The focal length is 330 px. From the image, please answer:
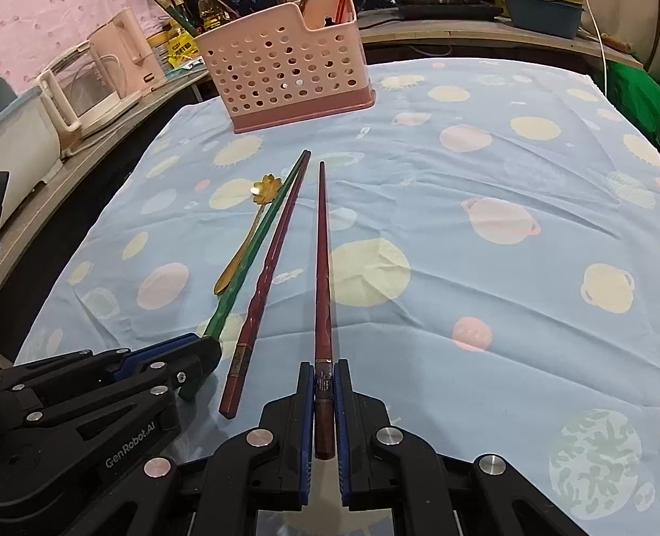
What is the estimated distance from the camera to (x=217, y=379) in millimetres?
165

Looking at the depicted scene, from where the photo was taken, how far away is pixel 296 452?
2.67 inches

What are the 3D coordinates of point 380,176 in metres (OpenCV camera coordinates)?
(0.038, -0.070, 0.246)

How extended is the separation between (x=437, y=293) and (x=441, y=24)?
76.3 centimetres

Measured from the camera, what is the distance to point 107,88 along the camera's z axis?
56.9 centimetres

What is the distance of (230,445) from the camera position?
0.066 metres

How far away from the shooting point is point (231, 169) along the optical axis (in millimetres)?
325

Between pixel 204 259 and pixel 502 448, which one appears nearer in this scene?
pixel 502 448

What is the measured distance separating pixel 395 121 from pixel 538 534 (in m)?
0.335

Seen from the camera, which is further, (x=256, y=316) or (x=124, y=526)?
(x=256, y=316)

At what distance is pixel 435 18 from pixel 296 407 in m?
0.944

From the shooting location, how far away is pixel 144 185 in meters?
0.381

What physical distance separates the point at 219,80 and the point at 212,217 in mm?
206

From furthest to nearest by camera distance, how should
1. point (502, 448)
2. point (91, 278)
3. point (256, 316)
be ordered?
point (91, 278) > point (256, 316) > point (502, 448)

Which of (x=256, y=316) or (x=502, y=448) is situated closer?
(x=502, y=448)

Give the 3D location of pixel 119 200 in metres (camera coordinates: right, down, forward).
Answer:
(-0.285, -0.098, 0.380)

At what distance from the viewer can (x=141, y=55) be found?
55.8cm

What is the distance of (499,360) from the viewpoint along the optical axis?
0.134 meters

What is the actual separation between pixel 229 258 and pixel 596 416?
0.790ft

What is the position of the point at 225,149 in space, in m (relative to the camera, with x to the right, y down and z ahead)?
(-0.126, -0.145, 0.370)

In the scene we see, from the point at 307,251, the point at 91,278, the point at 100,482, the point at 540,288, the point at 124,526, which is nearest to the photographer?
the point at 124,526

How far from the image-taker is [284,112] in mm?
369

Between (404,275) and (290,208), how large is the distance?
0.354 feet
